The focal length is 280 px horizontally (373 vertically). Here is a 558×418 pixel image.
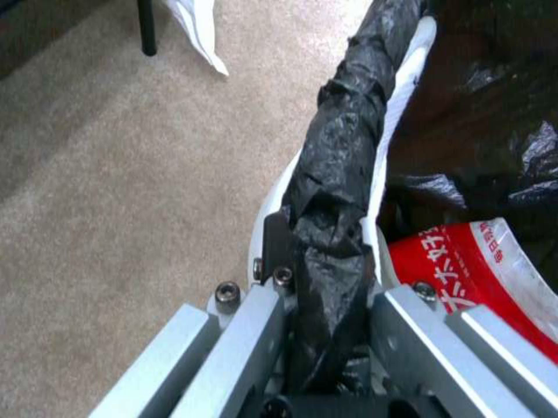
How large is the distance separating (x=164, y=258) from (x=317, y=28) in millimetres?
591

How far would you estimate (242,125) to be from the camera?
557 millimetres

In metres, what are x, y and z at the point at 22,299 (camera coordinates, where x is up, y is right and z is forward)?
(-0.085, -0.322, 0.354)

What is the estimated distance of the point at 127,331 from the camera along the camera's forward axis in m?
0.378

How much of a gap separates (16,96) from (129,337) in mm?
336

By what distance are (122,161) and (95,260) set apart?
12.6 cm

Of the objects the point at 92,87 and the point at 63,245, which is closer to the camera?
the point at 63,245

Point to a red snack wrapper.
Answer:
(476, 272)

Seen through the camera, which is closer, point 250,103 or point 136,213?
point 136,213

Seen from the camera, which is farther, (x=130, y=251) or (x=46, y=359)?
(x=130, y=251)

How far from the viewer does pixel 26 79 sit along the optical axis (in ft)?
1.468

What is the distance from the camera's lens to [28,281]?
1.185ft

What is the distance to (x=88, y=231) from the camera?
1.324 feet

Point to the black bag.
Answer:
(343,145)

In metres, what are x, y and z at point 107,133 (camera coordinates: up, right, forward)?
(0.094, -0.280, 0.461)

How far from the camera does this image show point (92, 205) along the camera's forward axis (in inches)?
16.40

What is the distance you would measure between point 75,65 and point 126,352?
37.8 cm

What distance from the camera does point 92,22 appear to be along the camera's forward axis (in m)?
0.521

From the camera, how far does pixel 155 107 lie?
50.6 cm
